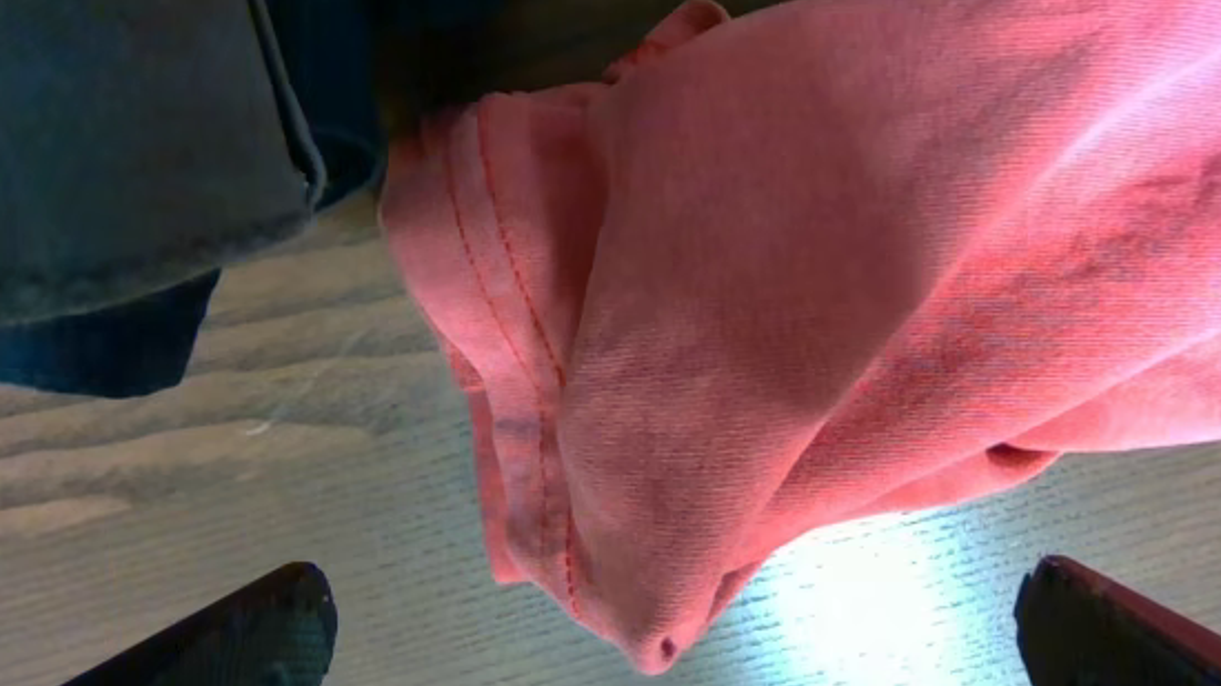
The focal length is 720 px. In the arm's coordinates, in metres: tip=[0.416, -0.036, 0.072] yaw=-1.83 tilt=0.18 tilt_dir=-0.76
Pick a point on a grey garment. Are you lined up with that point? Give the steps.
Grey garment: at (143, 165)
Going straight down, the gripper lands at: (645, 384)
Offset right in the image ≈ -0.044 m
Offset up in the image ≈ 0.057 m
Image right, in the arm's axes = (cos(yaw), sin(yaw)) = (cos(-1.83), sin(-1.83)) = (-0.256, -0.967)
Image up, in the arm's axes = (-sin(yaw), cos(yaw)) = (0.967, -0.256)
Move = offset right × image right + offset up × image up = -0.044 × (-0.256, -0.967) + 0.057 × (0.967, -0.256) = (0.066, 0.028) m
Goal = tip + move = (0.416, -0.036) + (0.066, 0.028) = (0.482, -0.008) m
Length of the move = √(0.066² + 0.028²) = 0.072 m
Lined up (within 0.02 m)? 0.072 ≥ 0.02, so no
